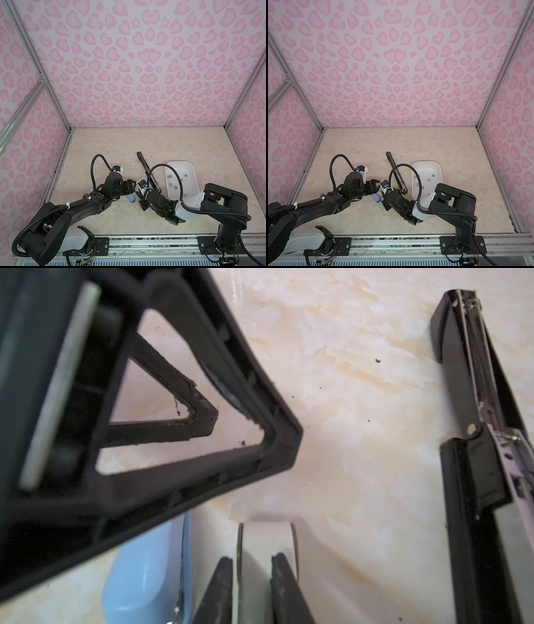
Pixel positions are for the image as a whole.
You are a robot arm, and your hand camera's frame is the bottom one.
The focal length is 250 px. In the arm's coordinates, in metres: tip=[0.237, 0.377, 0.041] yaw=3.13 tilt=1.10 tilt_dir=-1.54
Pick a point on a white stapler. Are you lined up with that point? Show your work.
White stapler: pixel (264, 540)
Spot straight below the gripper: (248, 571)
Offset right in the picture ≈ 0.007 m
Offset up in the picture ≈ 0.011 m
Picture right, in the arm's axes = (cos(yaw), sin(yaw)) = (cos(3.13), sin(3.13)) = (-1.000, 0.012)
Picture up, in the arm's axes = (-sin(yaw), cos(yaw)) = (-0.012, -1.000)
Move = offset right × picture right + offset up × picture up = 0.007 × (-1.000, 0.012) + 0.011 × (-0.012, -1.000) = (-0.007, -0.011) m
Goal = tip + move = (0.237, 0.377) + (-0.007, -0.011) = (0.230, 0.366) m
Distance to move = √((-0.007)² + (-0.011)²) = 0.013 m
Lined up (within 0.02 m)? 0.013 < 0.02, so yes
